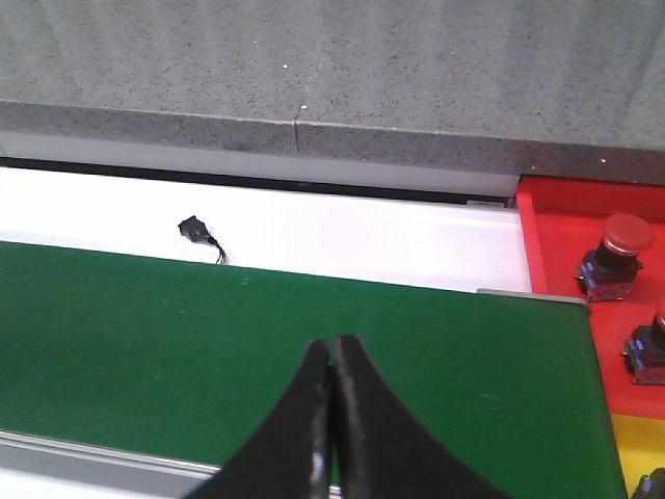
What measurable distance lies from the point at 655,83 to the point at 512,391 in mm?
395

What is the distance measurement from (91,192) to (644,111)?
575 mm

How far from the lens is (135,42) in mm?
616

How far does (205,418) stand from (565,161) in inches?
14.95

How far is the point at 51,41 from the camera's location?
0.623 m

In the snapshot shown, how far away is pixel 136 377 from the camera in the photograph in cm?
33.2

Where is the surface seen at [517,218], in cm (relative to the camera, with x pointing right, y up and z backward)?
(19.4, 1.9, -52.8)

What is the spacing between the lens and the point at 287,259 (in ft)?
1.623

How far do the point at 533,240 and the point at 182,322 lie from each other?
311mm

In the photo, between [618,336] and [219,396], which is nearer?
[219,396]

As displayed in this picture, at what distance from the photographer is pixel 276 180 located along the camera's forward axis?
1.872ft

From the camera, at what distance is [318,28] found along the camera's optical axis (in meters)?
0.636

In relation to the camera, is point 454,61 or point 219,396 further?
point 454,61

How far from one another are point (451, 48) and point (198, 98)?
0.292 m

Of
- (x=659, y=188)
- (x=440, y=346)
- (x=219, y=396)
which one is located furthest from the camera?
(x=659, y=188)

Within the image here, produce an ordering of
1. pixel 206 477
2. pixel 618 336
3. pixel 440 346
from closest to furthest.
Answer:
pixel 206 477
pixel 440 346
pixel 618 336

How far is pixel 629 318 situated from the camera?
0.440m

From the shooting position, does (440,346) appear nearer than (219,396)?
No

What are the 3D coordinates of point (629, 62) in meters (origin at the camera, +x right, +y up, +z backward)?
(0.326, 0.190, -0.560)

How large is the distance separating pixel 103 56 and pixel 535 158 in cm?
48.3

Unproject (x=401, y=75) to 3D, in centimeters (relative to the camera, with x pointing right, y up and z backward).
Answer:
(7.8, 17.4, -55.1)

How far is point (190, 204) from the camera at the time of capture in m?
0.555

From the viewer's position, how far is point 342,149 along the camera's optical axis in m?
0.503
